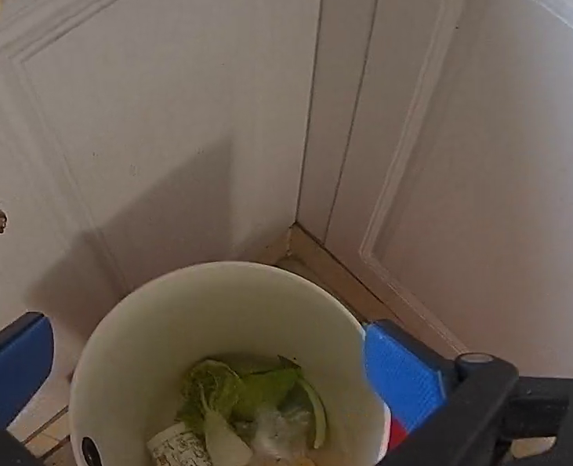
Find the distance between point (108, 344) and the camera.
Its depth is about 46 cm.
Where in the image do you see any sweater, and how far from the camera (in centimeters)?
I don't see any sweater in this image.
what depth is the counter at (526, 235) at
I can't find the counter in this picture.
Distance of the white trash bin at (137, 342) from the lens?
The white trash bin at (137, 342) sits about 50 cm away.
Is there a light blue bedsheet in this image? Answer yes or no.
no
Where in the image do you see a cabbage leaf, and how far from the camera (in centimeters)?
(230, 389), 63 cm
